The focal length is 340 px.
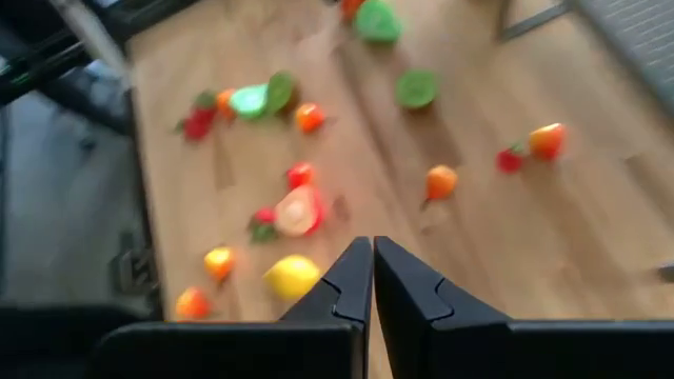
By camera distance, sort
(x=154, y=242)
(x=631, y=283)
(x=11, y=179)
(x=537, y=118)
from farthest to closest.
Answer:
1. (x=11, y=179)
2. (x=154, y=242)
3. (x=537, y=118)
4. (x=631, y=283)

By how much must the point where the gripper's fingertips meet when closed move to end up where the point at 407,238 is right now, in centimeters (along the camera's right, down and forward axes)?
(5.9, 3.5, 26.7)

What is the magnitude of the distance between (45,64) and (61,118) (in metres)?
1.609

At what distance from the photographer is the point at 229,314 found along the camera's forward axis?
0.401 metres

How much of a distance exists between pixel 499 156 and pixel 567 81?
0.398 ft

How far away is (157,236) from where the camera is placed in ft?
1.500

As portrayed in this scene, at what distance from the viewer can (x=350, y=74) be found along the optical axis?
17.97 inches

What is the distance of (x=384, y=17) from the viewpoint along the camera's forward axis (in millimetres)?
443

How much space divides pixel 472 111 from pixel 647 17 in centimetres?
17.3

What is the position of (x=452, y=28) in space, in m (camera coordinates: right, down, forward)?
(0.140, -0.208, 0.438)

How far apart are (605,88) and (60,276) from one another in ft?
6.635

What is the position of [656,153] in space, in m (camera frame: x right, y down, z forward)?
(0.314, -0.037, 0.339)

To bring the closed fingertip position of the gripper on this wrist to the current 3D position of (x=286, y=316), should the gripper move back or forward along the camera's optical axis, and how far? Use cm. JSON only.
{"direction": "back", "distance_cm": 4.9}

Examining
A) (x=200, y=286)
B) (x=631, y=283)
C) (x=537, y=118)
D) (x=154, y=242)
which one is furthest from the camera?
(x=154, y=242)

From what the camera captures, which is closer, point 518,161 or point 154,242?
point 518,161

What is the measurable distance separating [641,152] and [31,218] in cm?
231.2

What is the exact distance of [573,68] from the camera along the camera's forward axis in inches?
15.12

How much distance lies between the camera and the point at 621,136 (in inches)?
13.84

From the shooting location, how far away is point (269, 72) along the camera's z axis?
49.2 centimetres

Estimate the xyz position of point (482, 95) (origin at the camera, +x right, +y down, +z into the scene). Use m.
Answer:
(0.164, -0.112, 0.402)

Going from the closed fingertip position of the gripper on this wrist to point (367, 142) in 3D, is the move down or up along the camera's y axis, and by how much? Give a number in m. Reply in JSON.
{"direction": "up", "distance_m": 0.077}

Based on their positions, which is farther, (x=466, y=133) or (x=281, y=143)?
(x=281, y=143)

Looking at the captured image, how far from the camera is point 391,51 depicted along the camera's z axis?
1.481 feet

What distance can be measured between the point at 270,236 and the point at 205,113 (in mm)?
207

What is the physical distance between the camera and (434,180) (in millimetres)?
365

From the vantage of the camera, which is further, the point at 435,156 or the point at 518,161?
the point at 435,156

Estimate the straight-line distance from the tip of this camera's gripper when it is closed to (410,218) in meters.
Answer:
0.280
